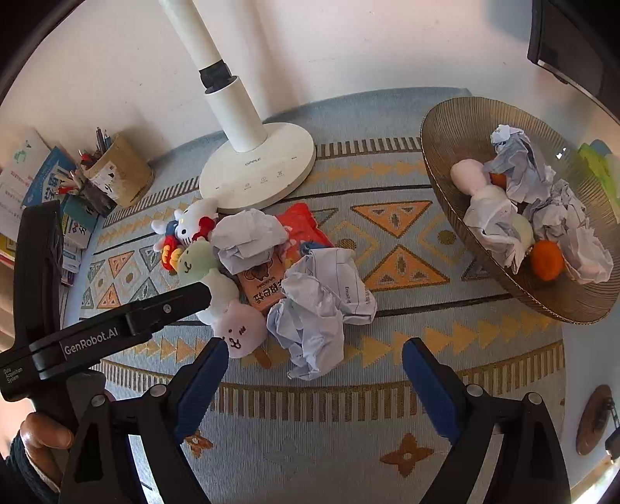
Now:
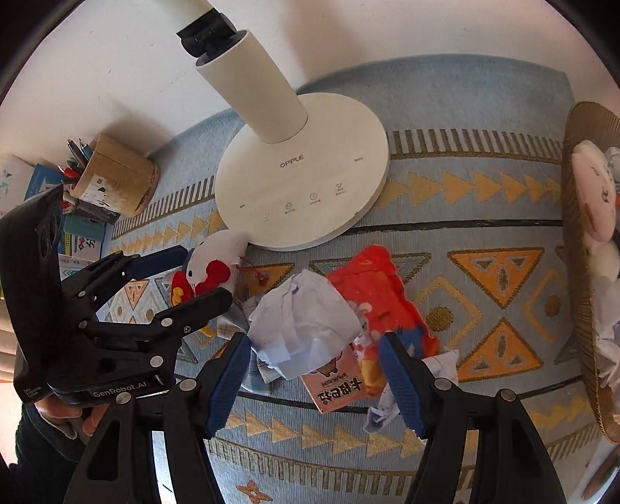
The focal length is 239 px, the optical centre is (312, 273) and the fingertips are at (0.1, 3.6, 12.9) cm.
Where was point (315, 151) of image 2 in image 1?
[268, 155]
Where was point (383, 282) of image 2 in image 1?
[302, 219]
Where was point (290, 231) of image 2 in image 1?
[246, 199]
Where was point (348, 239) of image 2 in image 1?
[283, 204]
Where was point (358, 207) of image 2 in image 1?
[289, 182]
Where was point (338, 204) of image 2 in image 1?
[278, 182]
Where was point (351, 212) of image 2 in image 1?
[285, 185]
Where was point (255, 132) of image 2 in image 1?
[232, 144]
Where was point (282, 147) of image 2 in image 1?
[248, 154]
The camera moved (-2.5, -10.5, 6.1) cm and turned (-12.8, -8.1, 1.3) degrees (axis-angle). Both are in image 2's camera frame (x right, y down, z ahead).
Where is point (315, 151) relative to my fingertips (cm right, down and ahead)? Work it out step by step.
Same point in image 1: (268, 155)
Lens distortion: too large to triangulate
Estimated depth ~ 17.2 cm
Right of the camera ~ 0.2 cm
Down from the camera ~ -9.7 cm
Offset = (right, down, depth) - fingertips = (0.2, -9.7, 17.2) - (0.1, 3.6, 12.9) = (0.1, -13.3, 4.3) cm
Between the fingers? no
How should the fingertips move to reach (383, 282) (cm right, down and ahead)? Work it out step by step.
Same point in image 1: (302, 219)
Lens distortion: small
With the camera's turn undone = (302, 219) rotated by (12.8, 8.1, -1.3) degrees = (335, 158)
Shift in y = 158 - 282 = -124 px
Pixels from centre = 158 - 273 = -115 px
Depth = (focal length * move down - pixels from centre * move ahead) / shift = (239 * (-10.5) - (-115) * 6.1) / (-124) = (-2509.5 - (-701.5)) / (-124) = -1808 / (-124) = 14.6 cm
Right of the camera = (x - centre x) * depth / focal length = (383 - 312) * 14.6 / 239 = 4.3 cm
Down from the camera = (y - centre y) * depth / focal length = (282 - 273) * 14.6 / 239 = 0.5 cm
Offset = (right, down, depth) - fingertips = (4.3, 0.5, 14.6) - (0.1, 3.6, 12.9) = (4.2, -3.1, 1.7) cm
Between the fingers? no
